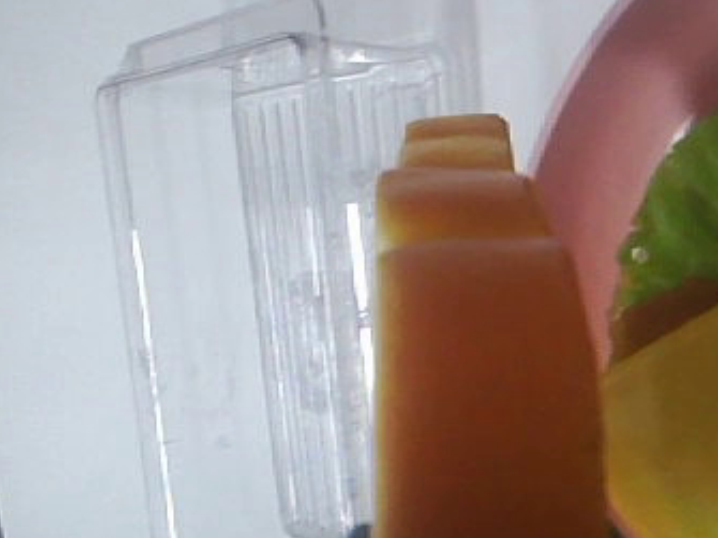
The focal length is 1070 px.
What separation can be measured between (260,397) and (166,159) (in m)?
0.104

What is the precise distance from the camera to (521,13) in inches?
11.50

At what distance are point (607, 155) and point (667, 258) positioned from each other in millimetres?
35

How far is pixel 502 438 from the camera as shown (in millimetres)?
82

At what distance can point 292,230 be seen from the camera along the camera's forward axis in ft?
1.296

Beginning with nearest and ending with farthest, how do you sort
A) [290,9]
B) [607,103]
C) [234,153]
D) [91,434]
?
[607,103] → [290,9] → [234,153] → [91,434]

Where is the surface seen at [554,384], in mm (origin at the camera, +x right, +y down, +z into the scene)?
(15, 9, 83)

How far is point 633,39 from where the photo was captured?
22.9cm

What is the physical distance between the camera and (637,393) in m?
0.221

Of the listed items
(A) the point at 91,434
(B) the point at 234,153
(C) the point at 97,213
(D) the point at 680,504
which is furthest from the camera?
(A) the point at 91,434

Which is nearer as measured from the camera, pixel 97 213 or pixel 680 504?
pixel 680 504

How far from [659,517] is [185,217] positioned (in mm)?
278

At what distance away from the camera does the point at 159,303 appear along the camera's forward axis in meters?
0.425

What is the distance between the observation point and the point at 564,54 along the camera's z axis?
0.923 feet

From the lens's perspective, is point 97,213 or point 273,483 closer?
point 273,483

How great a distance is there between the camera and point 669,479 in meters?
0.218

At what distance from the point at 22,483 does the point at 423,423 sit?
64.1 cm

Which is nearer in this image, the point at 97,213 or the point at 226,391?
the point at 226,391

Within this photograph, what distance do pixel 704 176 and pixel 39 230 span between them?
45.2cm

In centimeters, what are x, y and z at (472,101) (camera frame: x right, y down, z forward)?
(3.3, -4.9, 31.2)

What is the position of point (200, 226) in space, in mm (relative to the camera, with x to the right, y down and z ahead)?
(-64, -17, 447)

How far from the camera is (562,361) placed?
0.276 ft
